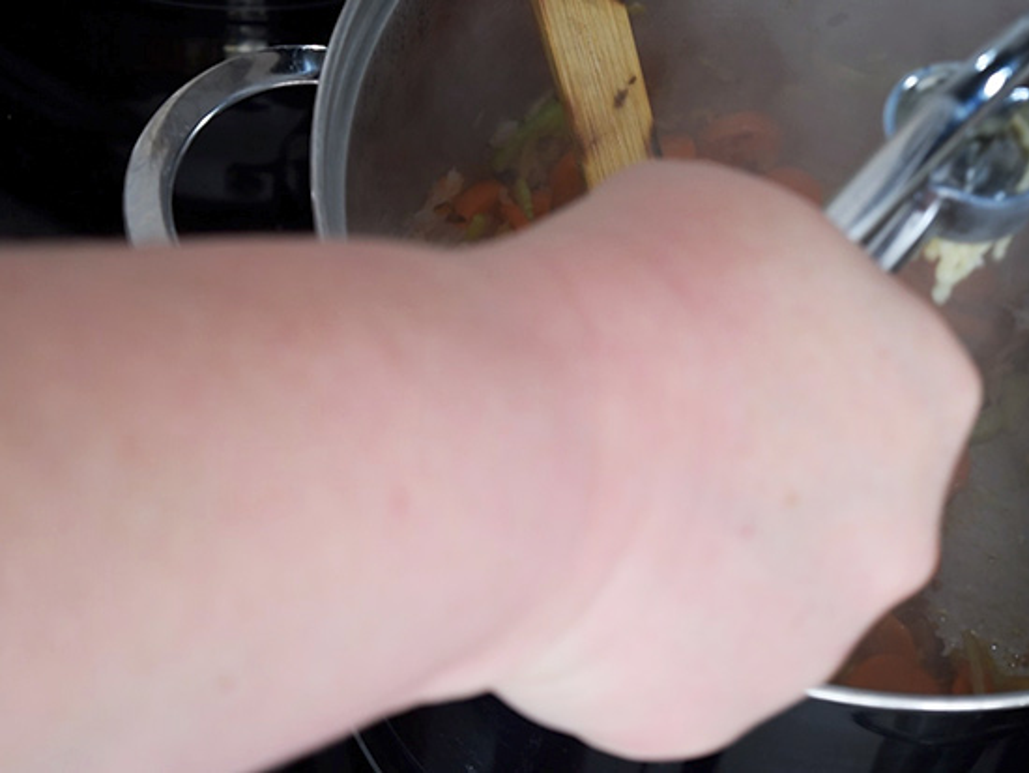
Under 40 inches from the camera, the pot handle @ (189,124)?
A) Yes
B) No
Answer: A)
Under 30 inches from the camera, the spot at pixel (547,472)?
A) No
B) Yes
Answer: B)
Under 7 inches from the camera, the metal garlic press handle @ (947,130)?
A) Yes
B) No
Answer: B)
Under 7 inches from the camera, the spot at pixel (1020,195)?
A) Yes
B) No
Answer: B)
Under 20 inches from the camera, the spot at pixel (782,23)?
A) Yes
B) No
Answer: B)
Under 30 inches from the camera, the spot at pixel (917,160)?
A) No
B) Yes
Answer: B)
